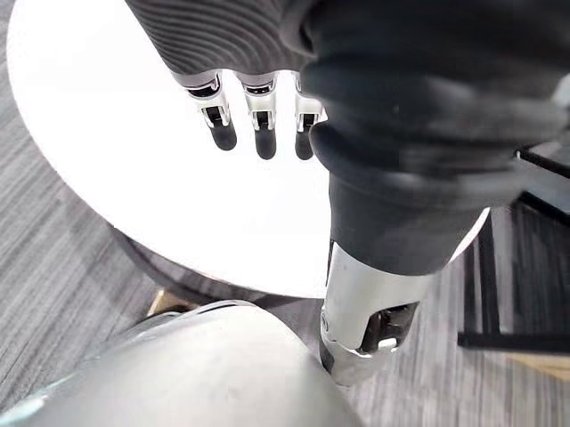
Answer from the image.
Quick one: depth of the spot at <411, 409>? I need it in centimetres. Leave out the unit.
62.0

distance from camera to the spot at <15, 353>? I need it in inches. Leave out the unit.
17.3

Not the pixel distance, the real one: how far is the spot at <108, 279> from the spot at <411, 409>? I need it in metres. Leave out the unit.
0.715

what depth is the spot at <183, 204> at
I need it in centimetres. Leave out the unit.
23.8

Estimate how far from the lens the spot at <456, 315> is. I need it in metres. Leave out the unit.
0.751

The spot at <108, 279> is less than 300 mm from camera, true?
no

